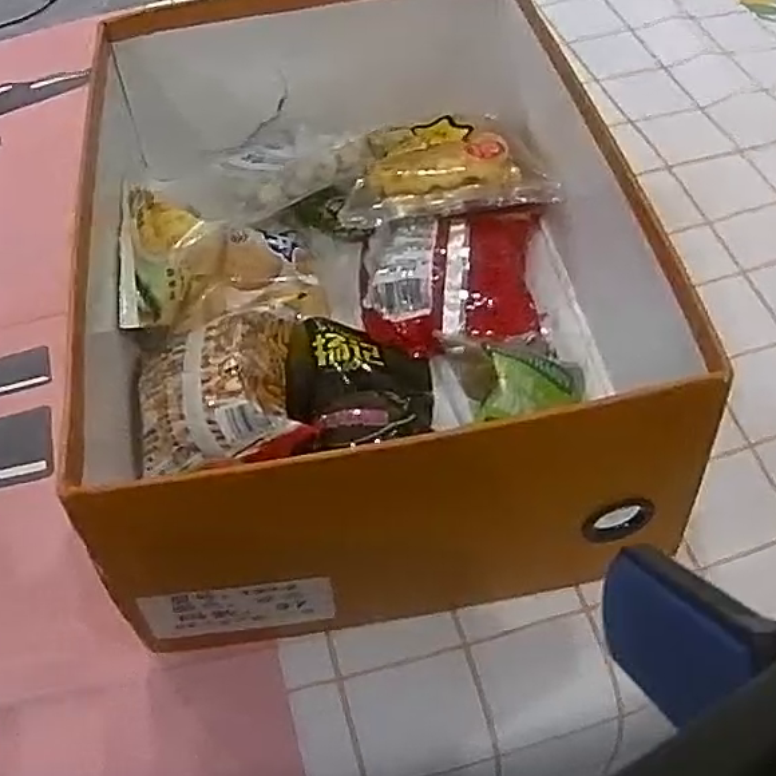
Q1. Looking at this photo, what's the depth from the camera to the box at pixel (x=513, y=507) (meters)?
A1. 0.319 m

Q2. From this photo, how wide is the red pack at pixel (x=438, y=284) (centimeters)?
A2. 7.4 cm

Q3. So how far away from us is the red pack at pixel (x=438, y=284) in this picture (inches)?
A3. 17.5 in

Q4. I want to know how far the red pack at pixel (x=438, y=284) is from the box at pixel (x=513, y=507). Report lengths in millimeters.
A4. 146 mm

